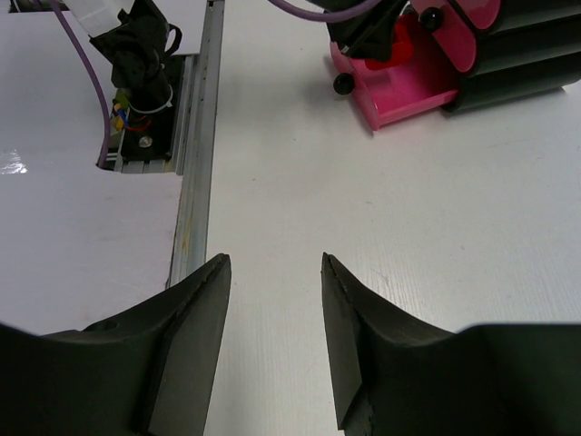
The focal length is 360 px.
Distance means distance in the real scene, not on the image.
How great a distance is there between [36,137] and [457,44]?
23.52 inches

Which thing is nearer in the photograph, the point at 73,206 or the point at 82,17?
the point at 82,17

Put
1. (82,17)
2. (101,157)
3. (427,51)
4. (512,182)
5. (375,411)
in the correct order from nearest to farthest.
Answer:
(375,411), (82,17), (512,182), (101,157), (427,51)

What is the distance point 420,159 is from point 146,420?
47.3 cm

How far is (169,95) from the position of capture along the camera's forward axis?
0.51 meters

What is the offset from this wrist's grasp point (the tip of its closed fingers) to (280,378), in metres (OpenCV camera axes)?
(-0.005, 0.142, 0.213)

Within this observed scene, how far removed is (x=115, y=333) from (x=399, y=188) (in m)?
0.43

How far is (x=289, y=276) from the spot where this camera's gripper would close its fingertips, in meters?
0.27

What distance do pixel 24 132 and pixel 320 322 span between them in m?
0.52

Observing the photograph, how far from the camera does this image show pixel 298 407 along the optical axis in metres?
0.35

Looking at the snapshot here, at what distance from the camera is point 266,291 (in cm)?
40.4

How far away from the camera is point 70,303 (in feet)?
1.32

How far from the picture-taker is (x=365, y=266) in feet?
1.35

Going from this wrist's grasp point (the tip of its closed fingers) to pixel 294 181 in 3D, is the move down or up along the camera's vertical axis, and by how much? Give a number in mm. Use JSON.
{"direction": "up", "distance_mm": 72}

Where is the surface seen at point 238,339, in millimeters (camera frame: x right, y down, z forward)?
(-57, 124, 382)

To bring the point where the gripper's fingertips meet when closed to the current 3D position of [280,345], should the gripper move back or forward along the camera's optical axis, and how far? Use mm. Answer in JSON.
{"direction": "forward", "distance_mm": 228}

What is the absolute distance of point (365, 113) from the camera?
1.647 ft

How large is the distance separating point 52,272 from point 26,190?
138 millimetres

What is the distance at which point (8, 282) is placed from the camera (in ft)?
1.37

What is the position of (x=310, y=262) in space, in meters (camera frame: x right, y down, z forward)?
(0.023, 0.046, 0.417)

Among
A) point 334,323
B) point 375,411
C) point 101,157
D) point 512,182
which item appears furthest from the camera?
point 101,157

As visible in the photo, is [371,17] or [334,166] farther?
[334,166]

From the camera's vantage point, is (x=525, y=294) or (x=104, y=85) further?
(x=104, y=85)

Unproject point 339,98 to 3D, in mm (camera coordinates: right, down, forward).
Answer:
(72, -187, 533)

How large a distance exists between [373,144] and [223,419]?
0.38 m

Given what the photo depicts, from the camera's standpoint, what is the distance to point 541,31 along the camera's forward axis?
0.41m

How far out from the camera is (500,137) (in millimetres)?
488
